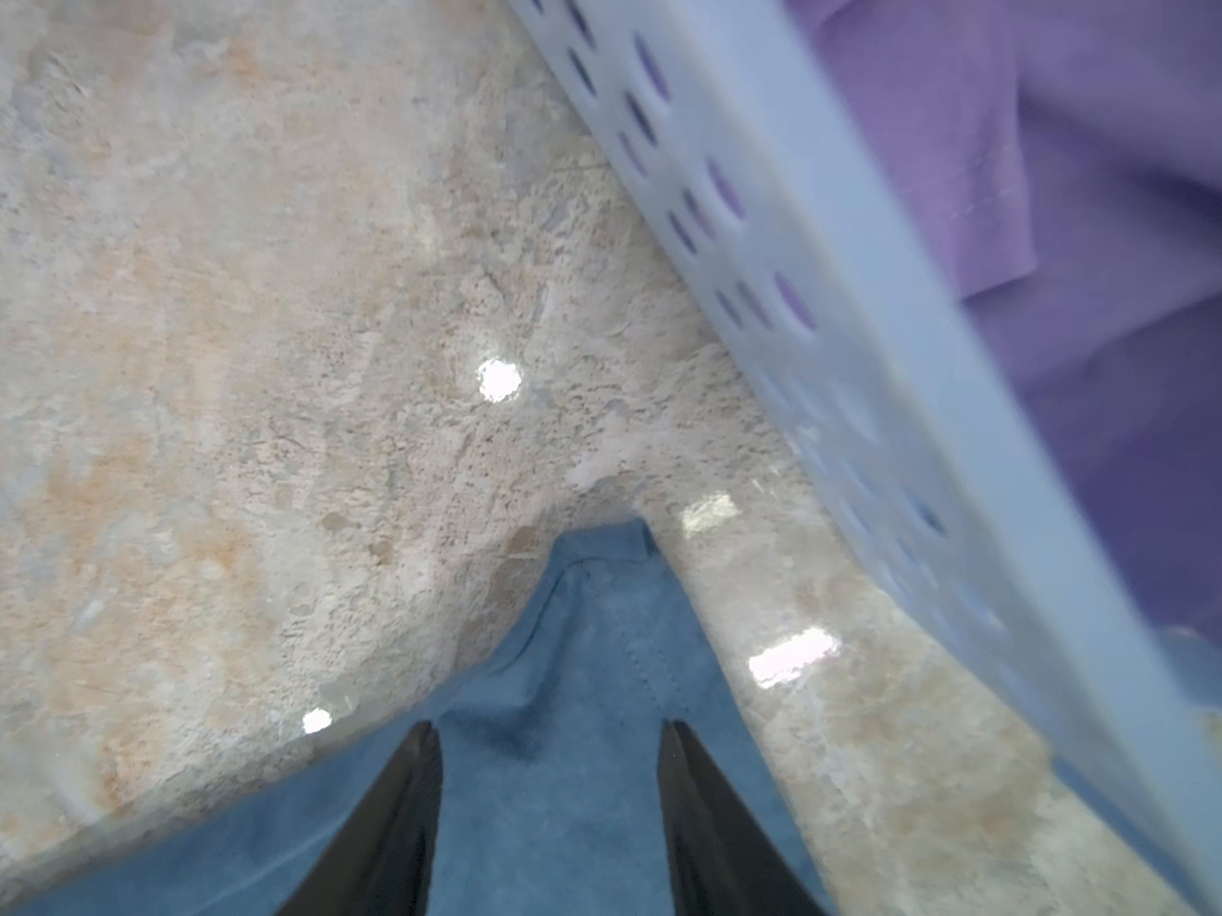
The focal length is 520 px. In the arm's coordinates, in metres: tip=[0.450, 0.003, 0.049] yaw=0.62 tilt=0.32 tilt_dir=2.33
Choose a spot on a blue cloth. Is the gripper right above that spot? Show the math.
Blue cloth: at (546, 719)
Where the gripper would land: (569, 655)
Offset right in the image ≈ -0.005 m
Offset up in the image ≈ -0.017 m
Image right, in the arm's axes = (cos(yaw), sin(yaw)) = (cos(0.62), sin(0.62)) = (0.814, 0.581)
Image up, in the arm's axes = (-sin(yaw), cos(yaw)) = (-0.581, 0.814)
Move = offset right × image right + offset up × image up = -0.005 × (0.814, 0.581) + (-0.017) × (-0.581, 0.814) = (0.006, -0.017) m
Target = tip + move = (0.450, 0.003) + (0.006, -0.017) = (0.456, -0.014) m
Length of the move = √(0.006² + (-0.017)²) = 0.018 m
Lined up (within 0.02 m)? 0.018 < 0.02, so yes
